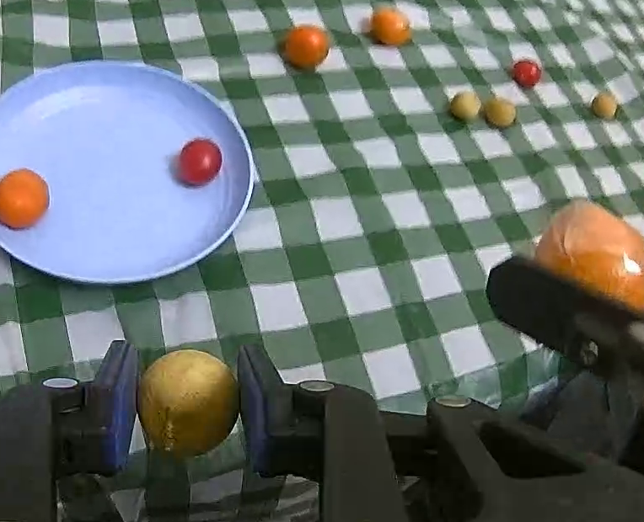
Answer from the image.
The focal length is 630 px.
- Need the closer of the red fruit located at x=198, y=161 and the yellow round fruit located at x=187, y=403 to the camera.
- The yellow round fruit.
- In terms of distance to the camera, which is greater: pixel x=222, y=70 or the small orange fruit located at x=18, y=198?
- Pixel x=222, y=70.
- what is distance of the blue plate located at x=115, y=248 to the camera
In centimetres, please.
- Around 37.7cm.
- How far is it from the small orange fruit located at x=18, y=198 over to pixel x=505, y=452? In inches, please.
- Around 13.5in.
